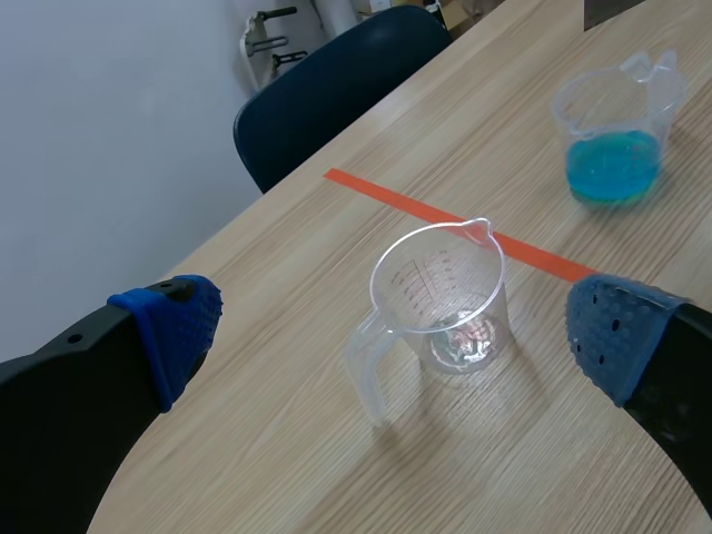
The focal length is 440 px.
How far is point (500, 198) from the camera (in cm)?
44.4
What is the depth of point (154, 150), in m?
1.196
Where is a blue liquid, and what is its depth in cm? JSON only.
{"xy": [612, 167], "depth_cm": 35.4}
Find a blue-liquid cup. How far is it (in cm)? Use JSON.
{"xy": [614, 114], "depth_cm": 40.0}
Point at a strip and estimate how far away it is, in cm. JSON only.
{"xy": [547, 261], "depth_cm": 37.0}
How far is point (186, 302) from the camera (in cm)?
9.9
